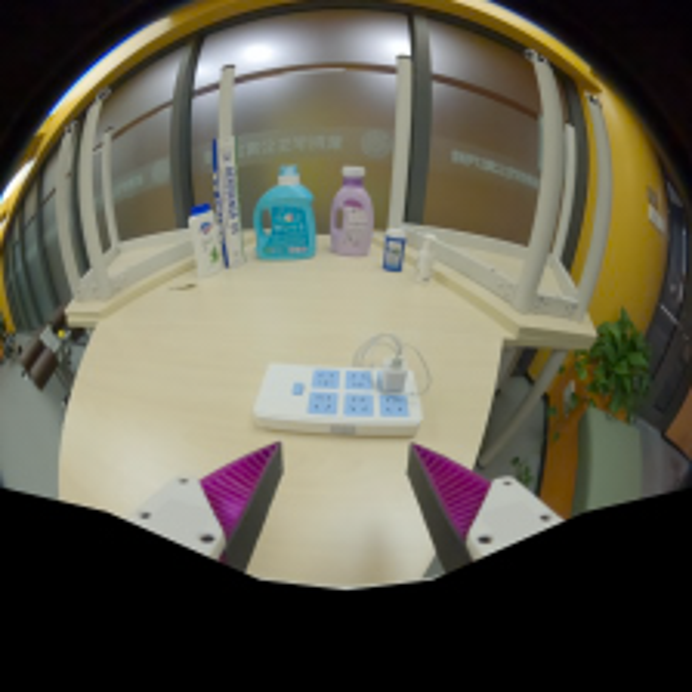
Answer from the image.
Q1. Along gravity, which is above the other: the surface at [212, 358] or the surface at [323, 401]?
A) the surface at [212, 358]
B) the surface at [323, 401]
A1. B

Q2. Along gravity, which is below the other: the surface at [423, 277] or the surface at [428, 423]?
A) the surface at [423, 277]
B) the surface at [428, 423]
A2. B

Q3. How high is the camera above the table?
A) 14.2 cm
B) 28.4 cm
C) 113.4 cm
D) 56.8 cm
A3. B

